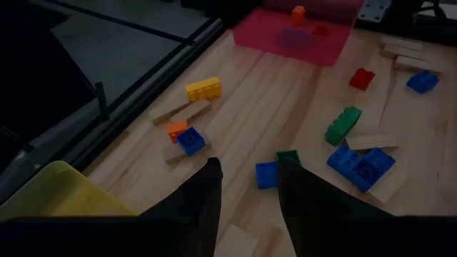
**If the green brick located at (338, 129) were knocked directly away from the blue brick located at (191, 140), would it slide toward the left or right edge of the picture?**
right

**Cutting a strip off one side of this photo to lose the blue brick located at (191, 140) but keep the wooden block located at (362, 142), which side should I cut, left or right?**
left

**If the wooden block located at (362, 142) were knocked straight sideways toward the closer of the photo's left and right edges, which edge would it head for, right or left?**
right

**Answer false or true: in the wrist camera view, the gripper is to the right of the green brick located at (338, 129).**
false

